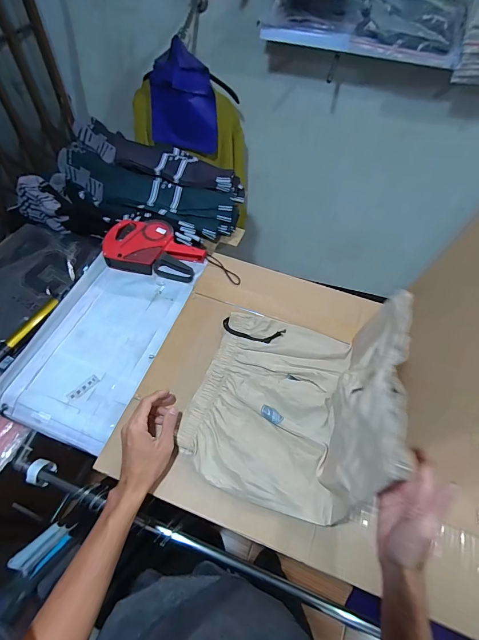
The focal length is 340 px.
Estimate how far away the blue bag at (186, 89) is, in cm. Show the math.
Edge pixels: (177, 35), (185, 150)
True size ~ 43.7 cm
Apparent size = sqrt((185 - 177)**2 + (150 - 35)**2) = 115 px
Depth = focal length * true size / apparent size = 340 * 43.7 / 115 = 129.2 cm
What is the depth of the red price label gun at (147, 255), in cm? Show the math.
Edge pixels: (103, 238), (205, 259)
True size ~ 24.4 cm
Apparent size = sqrt((205 - 103)**2 + (259 - 238)**2) = 104 px
Depth = focal length * true size / apparent size = 340 * 24.4 / 104 = 79.8 cm
